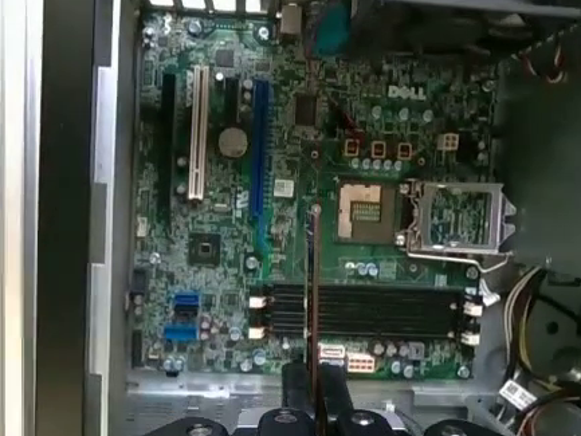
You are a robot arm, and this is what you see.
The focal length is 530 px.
Where along the depth axis is the surface at (562, 134), counting from the camera?

Somewhere near 311 millimeters.

Please tell me the depth of the surface at (455, 77) as seen from the camera.

Around 375 millimeters.

So how far away from us is the surface at (470, 59) in this picture?

Approximately 315 millimeters.

Give me the direct distance from the surface at (109, 361) to the surface at (515, 16).

roughly 234 millimeters

Report the depth value at the surface at (224, 165).

It's about 363 millimeters away.

what depth is the surface at (109, 361) at

Looks like 215 millimeters.

how far away is the surface at (455, 77) from the surface at (73, 370)

I get 307 millimeters.

